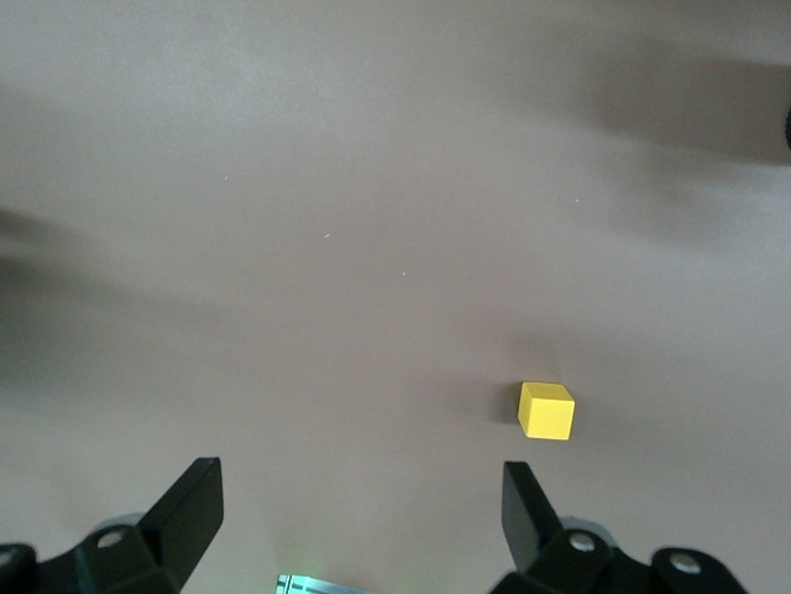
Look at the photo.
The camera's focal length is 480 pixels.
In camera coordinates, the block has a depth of 21.5 in.
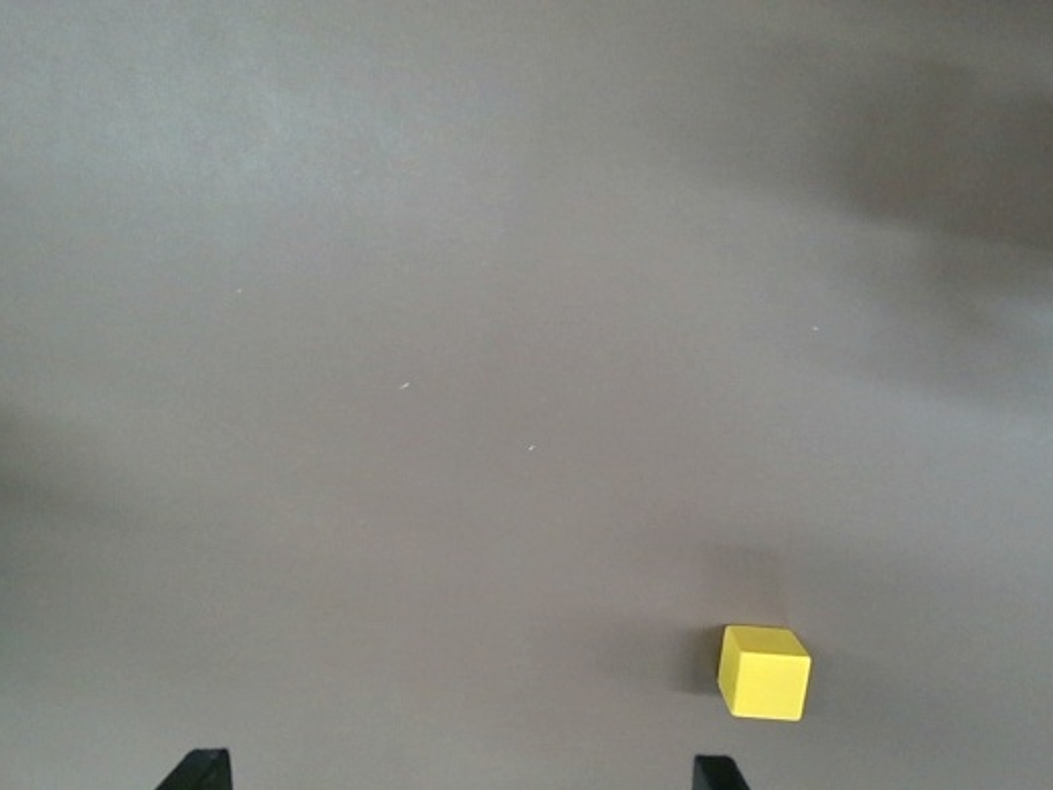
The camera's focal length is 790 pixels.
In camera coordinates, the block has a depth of 21.5 in.
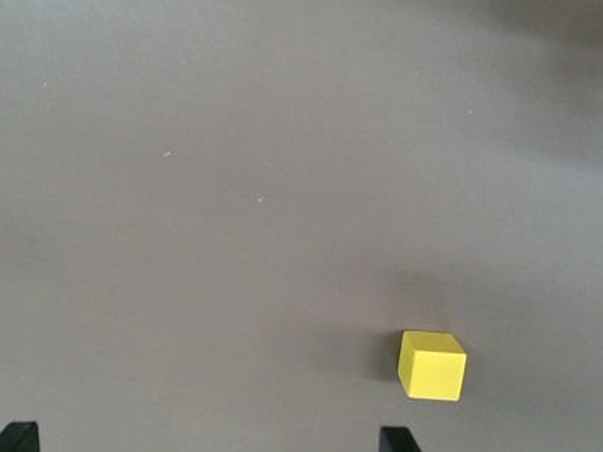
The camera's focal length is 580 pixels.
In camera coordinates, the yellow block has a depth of 21.5 in.
